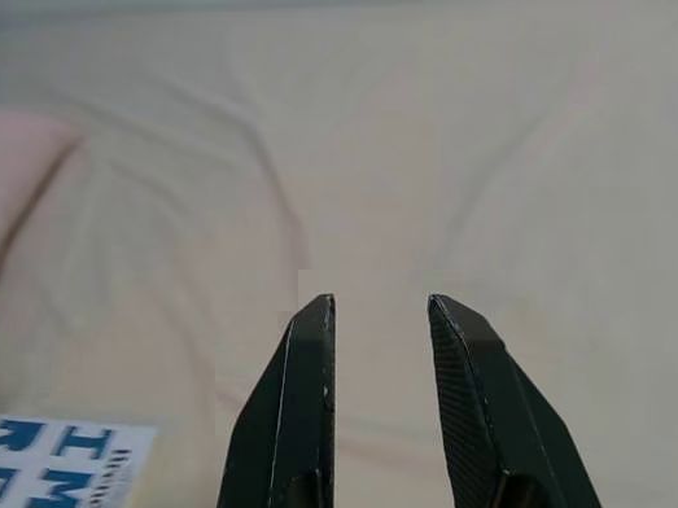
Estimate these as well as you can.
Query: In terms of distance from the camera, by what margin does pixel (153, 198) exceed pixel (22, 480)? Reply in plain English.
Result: The depth of pixel (153, 198) exceeds that of pixel (22, 480) by 212 mm.
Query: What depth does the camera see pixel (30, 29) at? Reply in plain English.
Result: Pixel (30, 29) has a depth from the camera of 902 mm.
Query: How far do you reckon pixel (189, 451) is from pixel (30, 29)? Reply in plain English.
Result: The 3D distance between pixel (189, 451) and pixel (30, 29) comes to 844 mm.
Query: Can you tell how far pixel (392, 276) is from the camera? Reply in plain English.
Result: Seen from the camera, pixel (392, 276) lies at a depth of 504 mm.
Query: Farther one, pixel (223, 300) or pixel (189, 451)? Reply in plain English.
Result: Comparing how far pixel (223, 300) and pixel (189, 451) are from the camera, the farther is pixel (223, 300).
